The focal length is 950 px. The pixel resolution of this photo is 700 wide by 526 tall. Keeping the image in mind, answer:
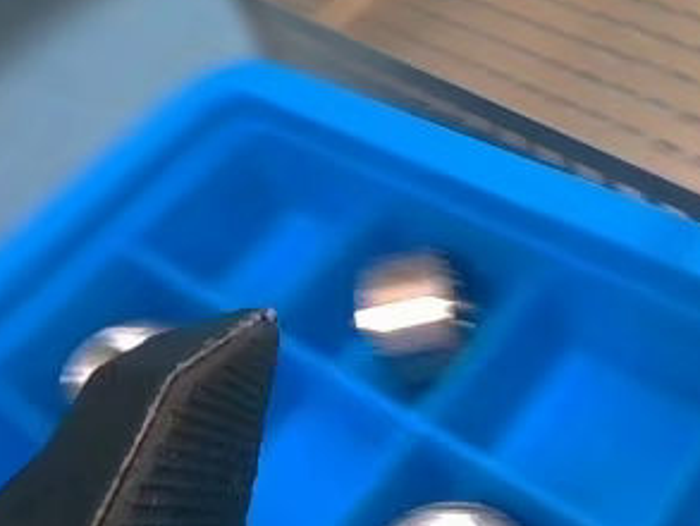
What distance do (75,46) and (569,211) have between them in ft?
1.01

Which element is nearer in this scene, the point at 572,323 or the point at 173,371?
the point at 173,371

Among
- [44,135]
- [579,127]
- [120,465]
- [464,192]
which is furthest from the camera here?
[44,135]

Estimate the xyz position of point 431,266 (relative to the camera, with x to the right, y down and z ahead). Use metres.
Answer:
(0.021, 0.001, 0.240)

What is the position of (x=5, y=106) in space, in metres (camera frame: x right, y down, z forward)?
(-0.148, -0.069, 0.433)

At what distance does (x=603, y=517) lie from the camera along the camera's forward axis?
207 mm

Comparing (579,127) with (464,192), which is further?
(579,127)

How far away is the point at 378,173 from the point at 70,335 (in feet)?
0.32

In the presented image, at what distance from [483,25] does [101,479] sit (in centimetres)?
32.0

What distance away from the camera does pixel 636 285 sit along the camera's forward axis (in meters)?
0.20

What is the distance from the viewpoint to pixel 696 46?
0.32 metres

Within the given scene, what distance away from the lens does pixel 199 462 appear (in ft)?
0.27

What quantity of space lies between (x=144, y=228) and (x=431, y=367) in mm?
96

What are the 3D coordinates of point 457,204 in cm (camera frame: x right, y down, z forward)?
(2.7, -1.5, 23.4)

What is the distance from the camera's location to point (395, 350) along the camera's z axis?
23.9 cm

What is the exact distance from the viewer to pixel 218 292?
0.29 meters

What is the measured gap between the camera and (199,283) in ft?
0.94

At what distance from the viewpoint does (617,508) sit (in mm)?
208

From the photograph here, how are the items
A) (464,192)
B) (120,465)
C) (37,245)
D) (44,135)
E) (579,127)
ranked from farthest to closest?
1. (44,135)
2. (579,127)
3. (37,245)
4. (464,192)
5. (120,465)

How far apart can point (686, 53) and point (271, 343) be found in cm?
26.2

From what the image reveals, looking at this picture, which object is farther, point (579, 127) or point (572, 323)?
point (579, 127)

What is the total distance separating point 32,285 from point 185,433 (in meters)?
0.20

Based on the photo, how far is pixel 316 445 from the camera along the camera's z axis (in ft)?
0.80
